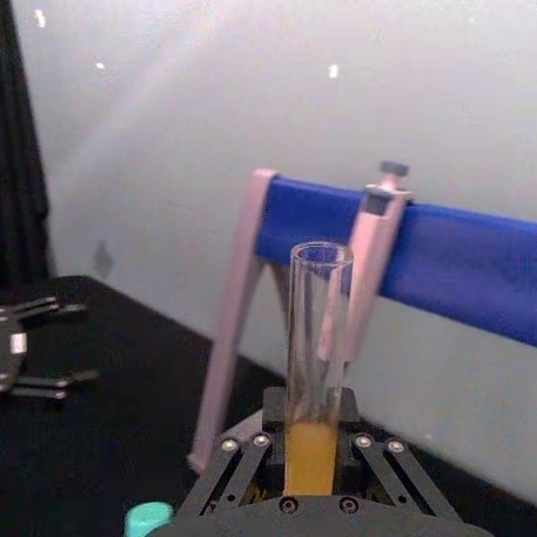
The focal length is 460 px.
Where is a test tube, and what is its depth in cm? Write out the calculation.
Pixel: (315, 437)
Edge pixels: (288, 367), (344, 370)
Span in the image = √((344 − 288)² + (370 − 367)²) = 56 px
Real span ≈ 1.5 cm
Distance from the camera = focal length × real span ÷ span in the image = 460 × 1.5 ÷ 56 = 12.3 cm
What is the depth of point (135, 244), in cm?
76.2
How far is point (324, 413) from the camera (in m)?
0.13
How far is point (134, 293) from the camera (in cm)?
79.4
